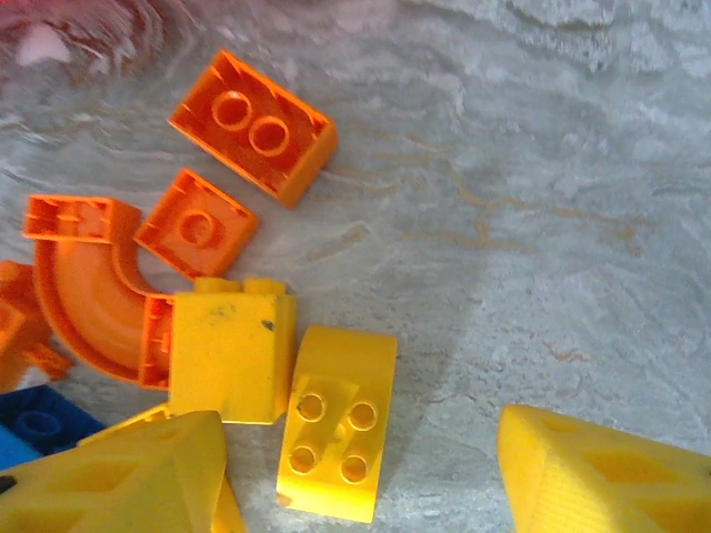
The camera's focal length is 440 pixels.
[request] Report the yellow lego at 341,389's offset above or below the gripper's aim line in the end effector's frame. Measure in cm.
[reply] Down by 2.1 cm.
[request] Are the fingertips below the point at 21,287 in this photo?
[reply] Yes.
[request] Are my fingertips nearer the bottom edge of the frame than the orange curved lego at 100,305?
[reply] Yes.
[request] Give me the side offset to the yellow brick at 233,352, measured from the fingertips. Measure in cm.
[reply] Left by 3.7 cm.
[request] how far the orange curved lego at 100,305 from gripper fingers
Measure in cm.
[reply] About 11.1 cm.
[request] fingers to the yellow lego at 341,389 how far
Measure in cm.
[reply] About 4.3 cm.
